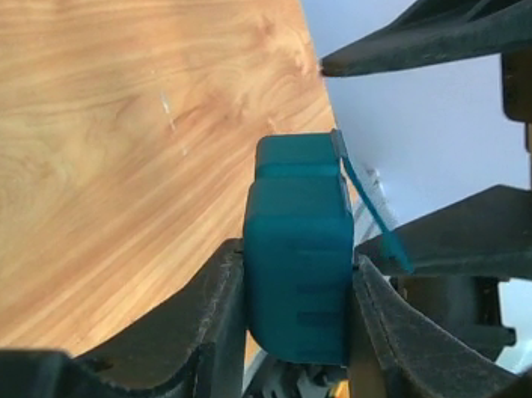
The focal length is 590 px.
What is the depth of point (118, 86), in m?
0.32
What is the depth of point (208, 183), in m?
0.39
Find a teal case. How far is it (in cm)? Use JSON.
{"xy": [300, 251], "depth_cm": 12.0}
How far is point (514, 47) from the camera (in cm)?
14.7
